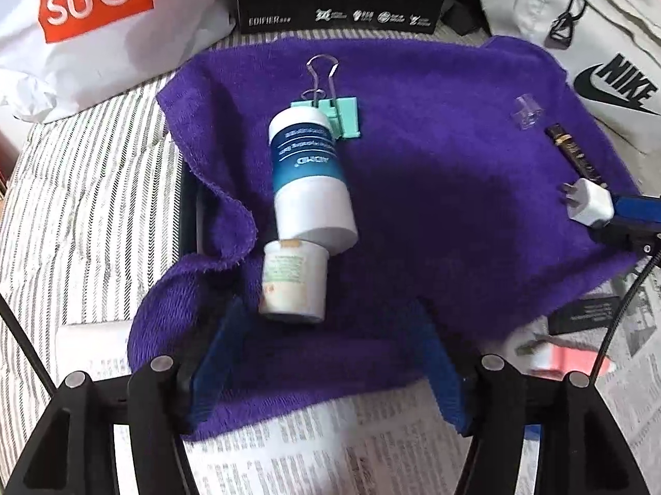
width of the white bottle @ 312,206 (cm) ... 3.3
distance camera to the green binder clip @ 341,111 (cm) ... 19.1
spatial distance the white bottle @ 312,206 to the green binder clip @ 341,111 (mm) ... 85
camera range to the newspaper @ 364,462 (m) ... 0.117
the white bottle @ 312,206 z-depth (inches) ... 5.4
